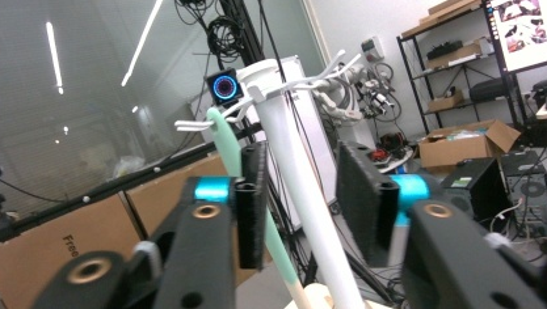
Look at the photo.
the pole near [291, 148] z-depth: 0.5 ft
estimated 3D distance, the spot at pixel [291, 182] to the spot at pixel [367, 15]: 11.7 ft
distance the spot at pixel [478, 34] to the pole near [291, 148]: 10.5 ft
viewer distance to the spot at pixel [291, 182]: 0.6 ft
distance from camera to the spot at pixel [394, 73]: 10.4 ft
